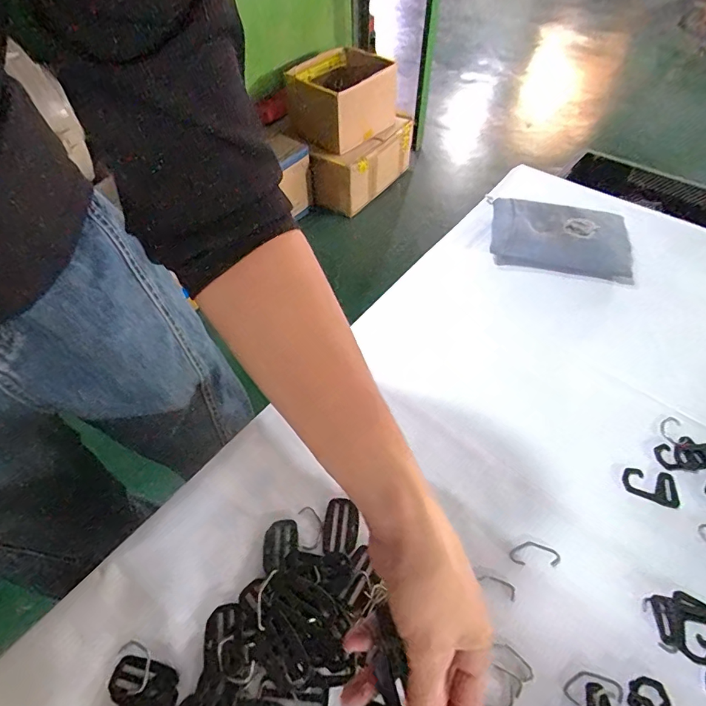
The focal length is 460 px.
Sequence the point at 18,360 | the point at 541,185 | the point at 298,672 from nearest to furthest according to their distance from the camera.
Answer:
1. the point at 298,672
2. the point at 18,360
3. the point at 541,185

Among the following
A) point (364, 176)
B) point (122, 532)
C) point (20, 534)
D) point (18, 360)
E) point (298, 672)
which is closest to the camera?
point (298, 672)

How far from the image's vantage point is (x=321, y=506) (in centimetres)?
38.1

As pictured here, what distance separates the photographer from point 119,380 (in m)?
0.405

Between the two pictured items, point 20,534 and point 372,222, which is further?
point 372,222

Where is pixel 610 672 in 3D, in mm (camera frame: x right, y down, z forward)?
(174, 216, 308)

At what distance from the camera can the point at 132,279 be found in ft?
1.345

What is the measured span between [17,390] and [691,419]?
0.594 metres

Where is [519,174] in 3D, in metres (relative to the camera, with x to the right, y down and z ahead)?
(0.268, -0.287, 0.734)

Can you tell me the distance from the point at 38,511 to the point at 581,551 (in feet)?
1.641

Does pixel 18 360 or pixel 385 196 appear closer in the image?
pixel 18 360

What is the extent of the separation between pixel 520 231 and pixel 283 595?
0.482m

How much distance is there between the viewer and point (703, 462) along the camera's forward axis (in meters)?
0.401

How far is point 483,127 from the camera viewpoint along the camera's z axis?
7.775 ft

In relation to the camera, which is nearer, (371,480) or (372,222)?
(371,480)

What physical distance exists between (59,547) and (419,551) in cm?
43.3

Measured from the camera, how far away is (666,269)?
0.563 m

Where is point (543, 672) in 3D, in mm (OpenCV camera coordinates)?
(129, 217, 309)

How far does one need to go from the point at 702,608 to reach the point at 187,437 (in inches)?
19.06

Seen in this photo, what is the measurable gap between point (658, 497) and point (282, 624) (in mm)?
322

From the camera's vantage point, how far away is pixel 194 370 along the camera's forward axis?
0.475m

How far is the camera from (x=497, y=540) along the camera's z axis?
14.31 inches

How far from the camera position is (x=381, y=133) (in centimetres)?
163.6
